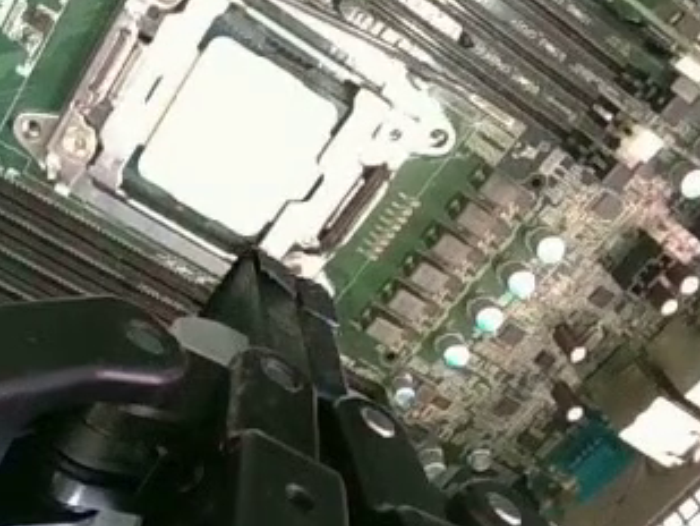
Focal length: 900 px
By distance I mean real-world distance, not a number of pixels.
[INFO] spatial distance point (x=137, y=1) to point (x=413, y=284): 11.1 centimetres
[INFO] point (x=220, y=132) vs point (x=370, y=343) farther: point (x=370, y=343)
[INFO] depth at point (x=137, y=1): 22.4 centimetres
